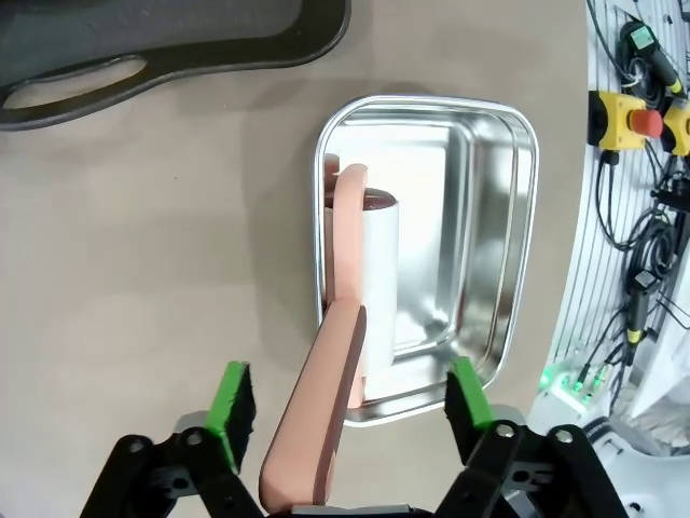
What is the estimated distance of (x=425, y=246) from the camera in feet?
0.841

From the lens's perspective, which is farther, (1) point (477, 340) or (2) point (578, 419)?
(2) point (578, 419)

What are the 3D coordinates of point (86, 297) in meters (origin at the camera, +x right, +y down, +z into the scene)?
(-0.152, 0.019, 0.197)

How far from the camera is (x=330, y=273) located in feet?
0.609

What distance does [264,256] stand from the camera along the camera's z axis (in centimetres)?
22.5

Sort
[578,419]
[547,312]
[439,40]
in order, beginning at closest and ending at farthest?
[439,40]
[547,312]
[578,419]

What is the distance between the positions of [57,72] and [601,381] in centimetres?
80.3

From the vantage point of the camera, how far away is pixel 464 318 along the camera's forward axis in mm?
275

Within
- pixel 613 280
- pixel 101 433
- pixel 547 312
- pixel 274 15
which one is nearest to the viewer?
pixel 274 15

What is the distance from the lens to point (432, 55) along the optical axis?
0.211 meters

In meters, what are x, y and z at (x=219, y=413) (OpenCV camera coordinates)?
(-0.038, 0.046, 0.111)

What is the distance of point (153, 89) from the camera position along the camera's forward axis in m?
0.173

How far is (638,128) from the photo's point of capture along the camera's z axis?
0.383m

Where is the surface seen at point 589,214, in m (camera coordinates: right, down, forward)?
(0.364, -0.076, 0.501)

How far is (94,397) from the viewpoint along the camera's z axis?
220mm

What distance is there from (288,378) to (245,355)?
0.036 meters

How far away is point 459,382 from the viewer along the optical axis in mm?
128

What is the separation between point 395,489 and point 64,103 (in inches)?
16.20

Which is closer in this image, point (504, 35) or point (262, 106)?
point (262, 106)

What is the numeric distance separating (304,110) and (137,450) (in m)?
0.179

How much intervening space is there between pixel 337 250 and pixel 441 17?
0.161m

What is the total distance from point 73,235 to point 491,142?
9.77 inches

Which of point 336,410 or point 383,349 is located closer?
point 336,410
